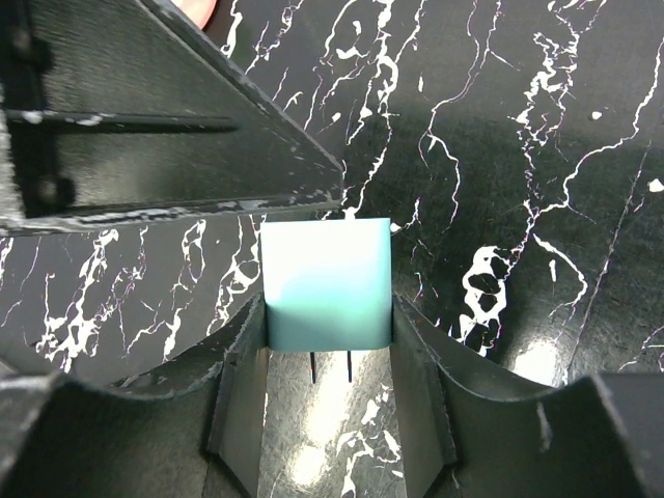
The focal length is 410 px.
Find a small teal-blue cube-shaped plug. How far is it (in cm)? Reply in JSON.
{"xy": [326, 269], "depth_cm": 12.5}
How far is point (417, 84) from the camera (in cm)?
26.1
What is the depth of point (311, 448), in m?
0.247
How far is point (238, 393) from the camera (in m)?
0.092
